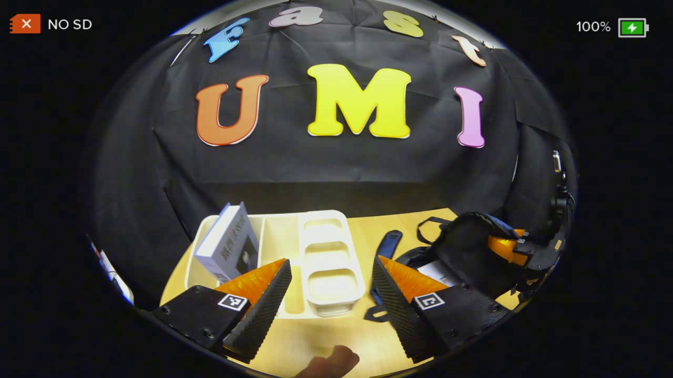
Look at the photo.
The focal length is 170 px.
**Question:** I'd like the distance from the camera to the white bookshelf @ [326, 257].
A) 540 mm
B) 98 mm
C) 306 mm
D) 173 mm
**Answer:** C

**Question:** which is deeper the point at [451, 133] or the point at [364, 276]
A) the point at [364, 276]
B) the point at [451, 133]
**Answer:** B

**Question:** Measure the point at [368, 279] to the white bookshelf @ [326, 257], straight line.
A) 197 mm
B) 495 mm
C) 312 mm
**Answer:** A

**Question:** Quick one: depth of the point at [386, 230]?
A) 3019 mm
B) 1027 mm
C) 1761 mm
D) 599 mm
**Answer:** D

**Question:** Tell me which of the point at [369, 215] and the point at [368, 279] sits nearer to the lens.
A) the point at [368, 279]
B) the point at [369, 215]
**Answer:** A

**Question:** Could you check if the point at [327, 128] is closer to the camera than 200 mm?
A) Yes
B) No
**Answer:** B

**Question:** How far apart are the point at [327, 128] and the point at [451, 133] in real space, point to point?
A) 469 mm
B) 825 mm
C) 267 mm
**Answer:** A

